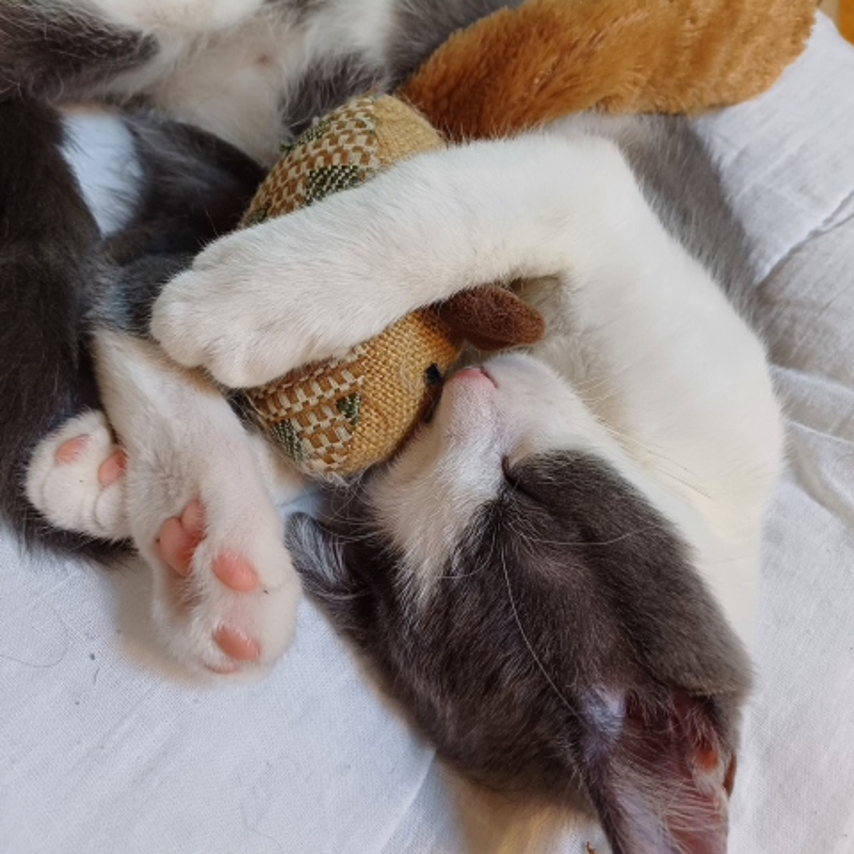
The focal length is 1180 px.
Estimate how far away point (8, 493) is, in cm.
23.8
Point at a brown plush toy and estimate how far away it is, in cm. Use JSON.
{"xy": [401, 353], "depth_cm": 23.8}
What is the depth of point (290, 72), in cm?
31.3
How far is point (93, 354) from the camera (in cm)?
25.1
